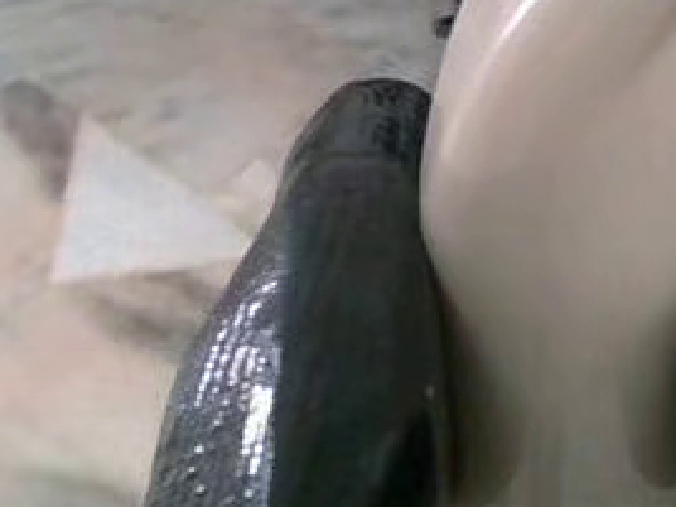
Operator: Checking: how far is pixel column 41, row 210 from my camera right now (centimeters)? Tell me briefly.
Robot: The z-distance from the camera to pixel column 41, row 210 is 107.1cm.
Operator: distance from camera to pixel column 397, row 240 (centimeters)? Tell me briefly.
Robot: From the lens, pixel column 397, row 240 is about 6.5cm away.
Operator: At what distance from the camera does pixel column 36, row 79 appear (centimeters)? Tell me briefly.
Robot: The depth of pixel column 36, row 79 is 122.1cm.
Operator: depth of pixel column 66, row 142
Report lengths in centimeters. Tell me briefly.
Robot: The estimated depth of pixel column 66, row 142 from the camera is 114.4cm.
Operator: camera to pixel column 402, row 208 distance pls
Report lengths in centimeters. Tell me briefly.
Robot: Along the camera's viewing axis, pixel column 402, row 208 is 6.8cm out.
Operator: is the camera less than 200cm away from pixel column 79, row 132
(Y/N)
Robot: Y
